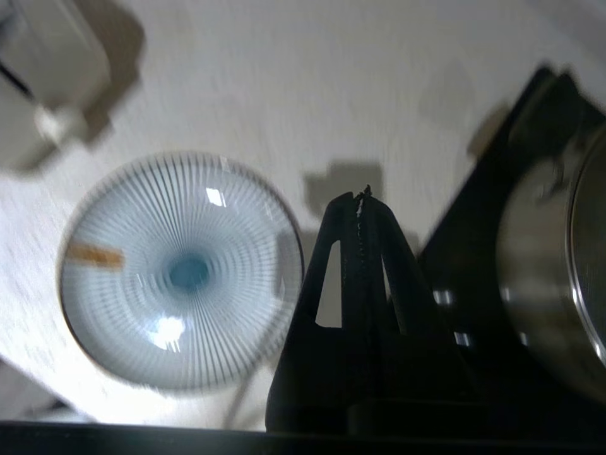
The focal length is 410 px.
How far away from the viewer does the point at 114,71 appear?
0.39 meters

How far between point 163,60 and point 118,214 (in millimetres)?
157

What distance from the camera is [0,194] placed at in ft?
1.15

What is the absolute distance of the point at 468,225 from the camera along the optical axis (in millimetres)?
401

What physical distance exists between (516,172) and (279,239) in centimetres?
26.2

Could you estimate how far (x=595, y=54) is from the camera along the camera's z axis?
1.527 ft

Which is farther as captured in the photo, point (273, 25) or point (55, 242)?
point (273, 25)

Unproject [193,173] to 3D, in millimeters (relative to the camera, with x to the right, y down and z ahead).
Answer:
(-100, -50, 378)

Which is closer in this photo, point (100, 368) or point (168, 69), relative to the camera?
point (100, 368)

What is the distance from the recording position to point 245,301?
353mm

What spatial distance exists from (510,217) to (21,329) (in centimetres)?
44.1

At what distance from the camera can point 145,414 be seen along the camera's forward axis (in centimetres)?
33.2

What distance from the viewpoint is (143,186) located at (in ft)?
1.22

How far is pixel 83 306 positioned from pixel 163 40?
25.9 centimetres

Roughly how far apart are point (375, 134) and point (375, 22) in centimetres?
13.3

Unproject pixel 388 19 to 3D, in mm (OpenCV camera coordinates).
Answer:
(95, -230, 446)

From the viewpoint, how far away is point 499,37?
1.522ft

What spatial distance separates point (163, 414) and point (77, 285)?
126 millimetres

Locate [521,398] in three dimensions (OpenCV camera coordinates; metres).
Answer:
(0.205, 0.160, 0.372)

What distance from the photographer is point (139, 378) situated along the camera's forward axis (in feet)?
1.06
